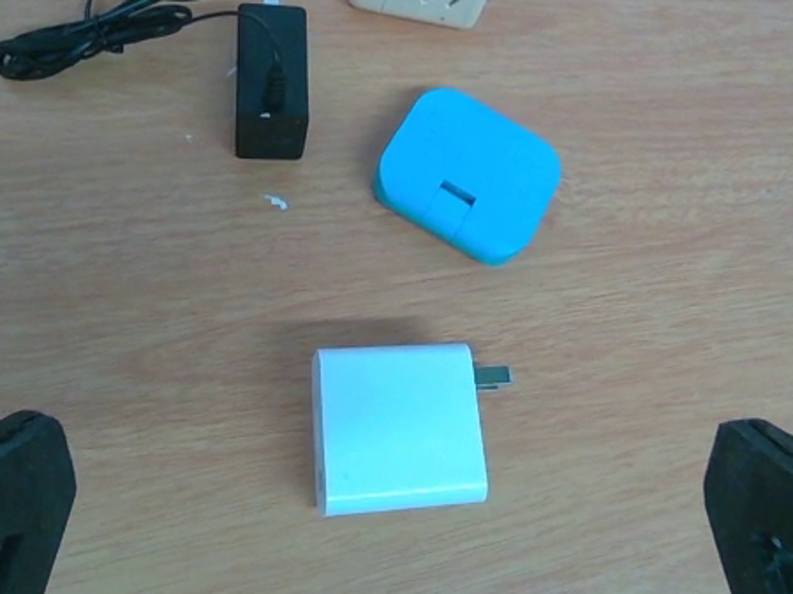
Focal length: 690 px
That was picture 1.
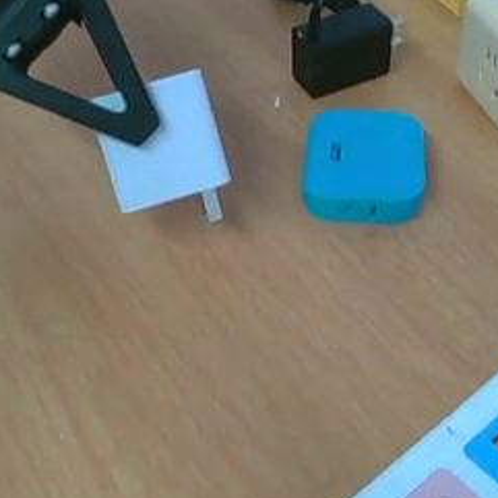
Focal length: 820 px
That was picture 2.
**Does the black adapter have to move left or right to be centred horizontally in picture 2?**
left

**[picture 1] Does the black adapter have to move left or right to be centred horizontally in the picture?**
right

